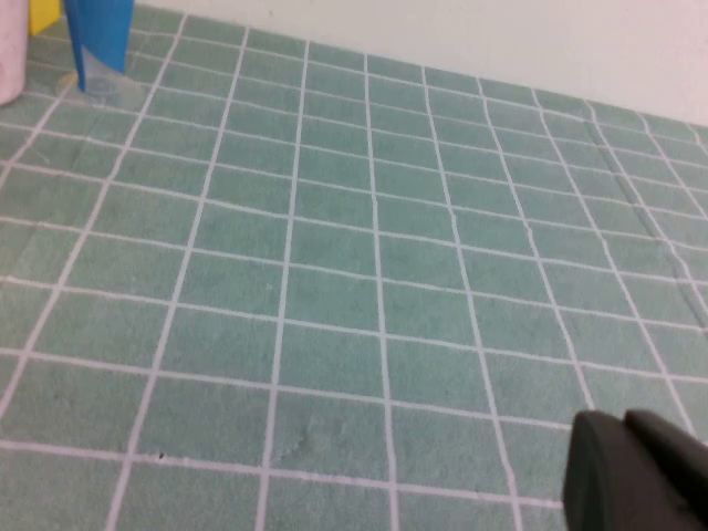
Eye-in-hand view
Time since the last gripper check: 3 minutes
Check: the spot seen at x=101, y=39 nearer than 50 cm to camera?
yes

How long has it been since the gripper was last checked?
It has been 3 minutes since the last gripper check.

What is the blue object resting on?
It appears to rest on the green surface with the pale grid lines, near its far left edge.

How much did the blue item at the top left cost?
Can't tell from the photo

is the surface at x=121, y=482 further away than 10 cm from cam
yes

closest to cam between the surface at x=292, y=87 and the surface at x=360, y=417?
the surface at x=360, y=417

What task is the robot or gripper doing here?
No clear task is visible

